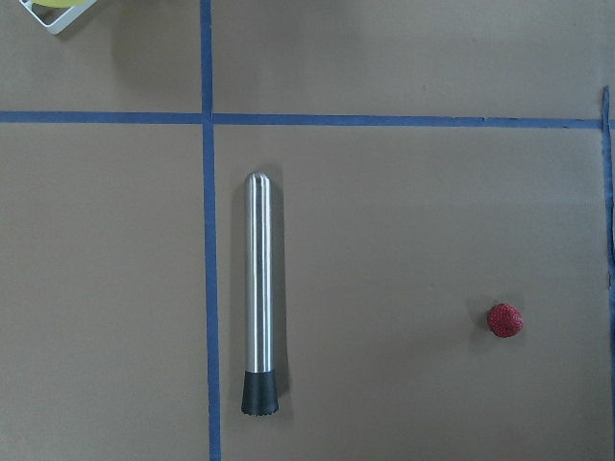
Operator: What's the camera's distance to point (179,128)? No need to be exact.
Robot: Around 398 millimetres
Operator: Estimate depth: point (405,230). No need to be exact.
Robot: Around 425 millimetres
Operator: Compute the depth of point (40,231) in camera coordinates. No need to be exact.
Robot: Around 380 millimetres
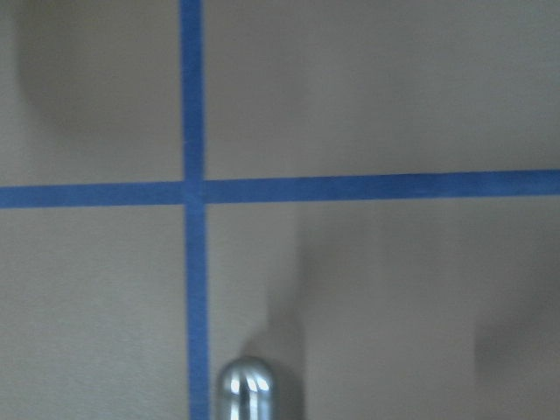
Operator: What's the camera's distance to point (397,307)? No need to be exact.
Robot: Around 162 millimetres
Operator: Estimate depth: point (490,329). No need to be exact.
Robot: Around 158 millimetres
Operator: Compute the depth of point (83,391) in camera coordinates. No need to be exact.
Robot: Around 186 millimetres
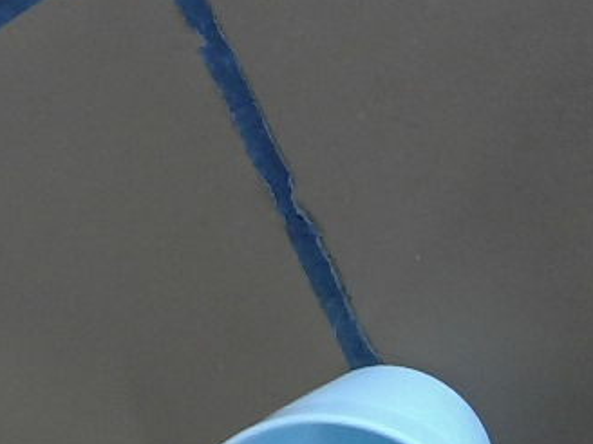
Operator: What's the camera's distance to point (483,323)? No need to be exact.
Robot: Around 246 millimetres
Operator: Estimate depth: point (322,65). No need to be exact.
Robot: Around 251 millimetres
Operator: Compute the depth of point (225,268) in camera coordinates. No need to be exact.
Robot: Around 265 millimetres
